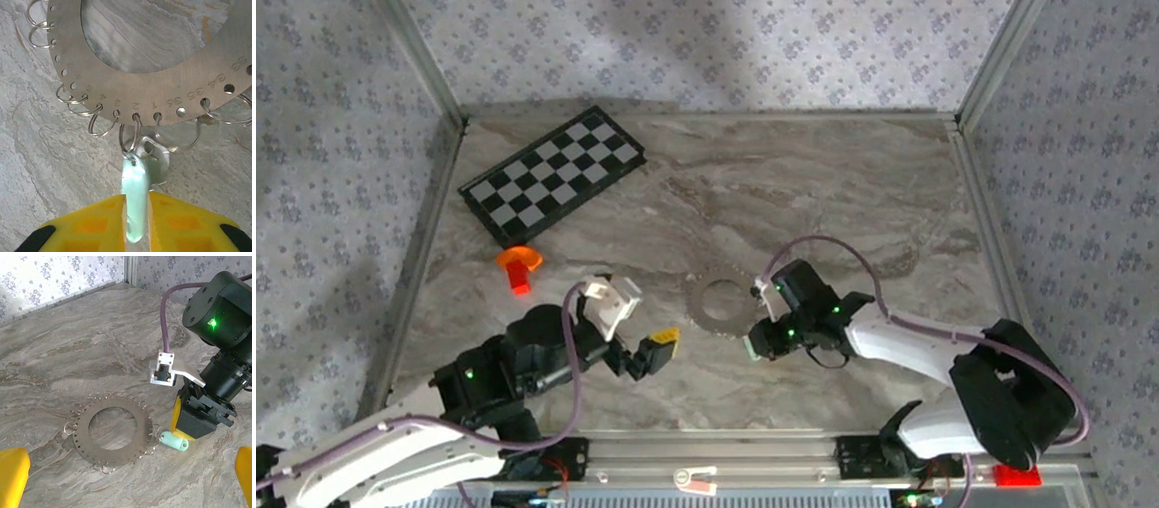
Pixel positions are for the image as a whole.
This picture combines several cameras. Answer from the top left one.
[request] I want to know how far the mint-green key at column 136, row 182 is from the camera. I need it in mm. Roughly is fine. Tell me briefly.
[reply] Somewhere near 101 millimetres.
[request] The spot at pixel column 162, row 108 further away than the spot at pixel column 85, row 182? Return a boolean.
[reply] false
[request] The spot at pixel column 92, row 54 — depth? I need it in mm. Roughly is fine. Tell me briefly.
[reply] Roughly 120 millimetres from the viewpoint.
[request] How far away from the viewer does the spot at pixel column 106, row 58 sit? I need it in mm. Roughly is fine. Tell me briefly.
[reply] The depth is 124 millimetres.
